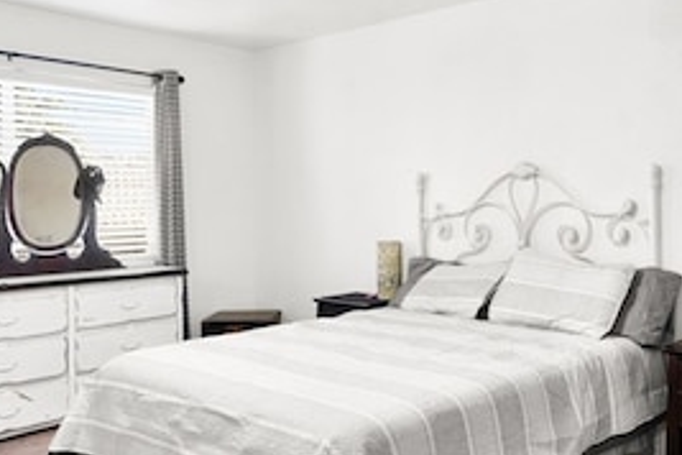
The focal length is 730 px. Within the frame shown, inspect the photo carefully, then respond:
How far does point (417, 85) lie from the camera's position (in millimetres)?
4759

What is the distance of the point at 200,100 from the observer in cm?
573

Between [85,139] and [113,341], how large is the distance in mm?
1401

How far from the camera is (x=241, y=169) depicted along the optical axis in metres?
6.00

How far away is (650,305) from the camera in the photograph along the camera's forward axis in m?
3.37

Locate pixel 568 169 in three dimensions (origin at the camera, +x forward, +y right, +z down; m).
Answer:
(3.92, 1.27, -0.32)

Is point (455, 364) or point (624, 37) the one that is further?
point (624, 37)

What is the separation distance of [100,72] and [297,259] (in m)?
1.90

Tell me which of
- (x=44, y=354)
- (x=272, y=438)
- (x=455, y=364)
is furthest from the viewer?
(x=44, y=354)

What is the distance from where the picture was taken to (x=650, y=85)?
3543 millimetres

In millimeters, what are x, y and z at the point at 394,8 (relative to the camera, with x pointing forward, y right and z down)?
(4641, 363, -1405)

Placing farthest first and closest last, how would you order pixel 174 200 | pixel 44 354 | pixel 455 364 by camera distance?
pixel 174 200, pixel 44 354, pixel 455 364

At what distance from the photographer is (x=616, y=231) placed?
3.71 m

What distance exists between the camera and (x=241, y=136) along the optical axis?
5994mm

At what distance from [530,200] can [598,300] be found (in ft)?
2.87

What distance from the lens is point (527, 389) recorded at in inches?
106

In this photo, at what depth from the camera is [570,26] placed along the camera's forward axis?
12.8 ft

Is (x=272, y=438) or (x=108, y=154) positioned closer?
(x=272, y=438)

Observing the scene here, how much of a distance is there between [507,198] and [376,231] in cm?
113

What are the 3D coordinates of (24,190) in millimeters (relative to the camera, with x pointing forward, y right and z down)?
(4791, -1904, -238)

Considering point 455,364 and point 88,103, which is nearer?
point 455,364

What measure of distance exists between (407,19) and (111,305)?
2.63 metres

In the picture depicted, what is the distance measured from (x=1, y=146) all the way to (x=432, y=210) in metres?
2.72
